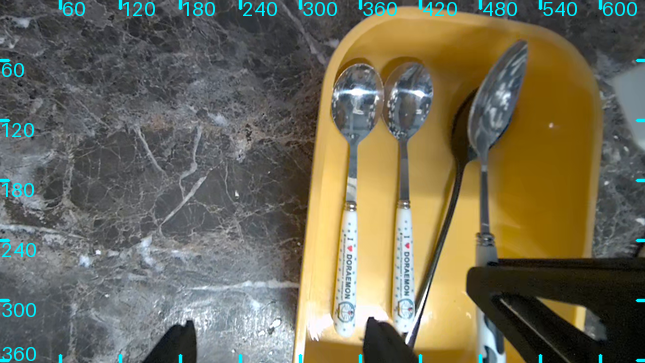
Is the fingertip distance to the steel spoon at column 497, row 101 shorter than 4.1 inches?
no

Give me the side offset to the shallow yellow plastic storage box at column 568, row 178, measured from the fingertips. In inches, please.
right by 7.0 inches

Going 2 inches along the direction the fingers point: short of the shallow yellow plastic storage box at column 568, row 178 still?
yes

